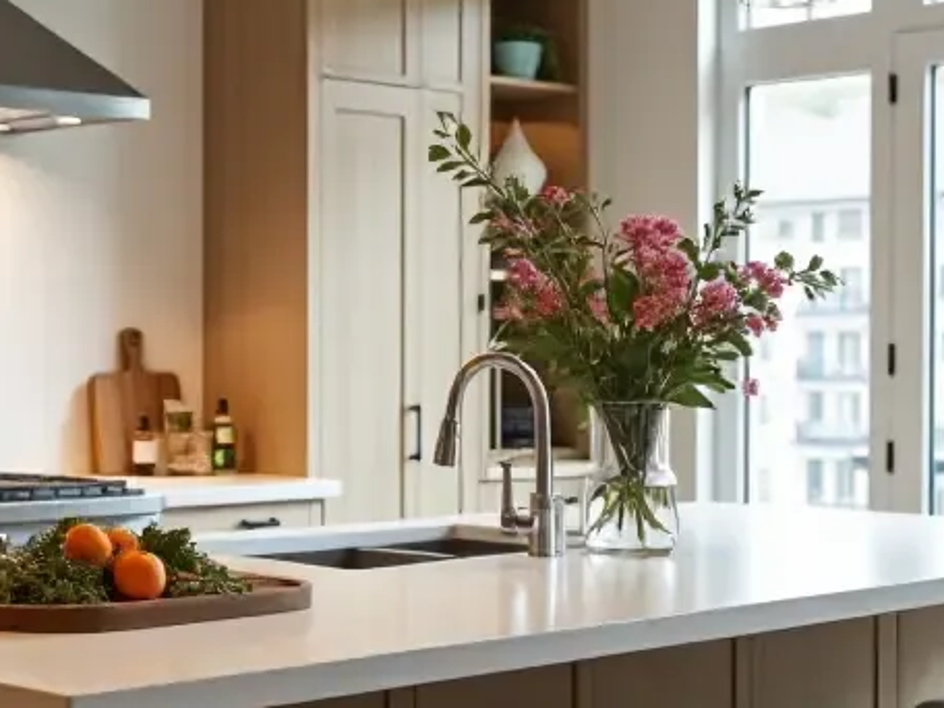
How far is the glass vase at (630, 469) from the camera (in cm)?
358.4
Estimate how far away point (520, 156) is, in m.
6.203
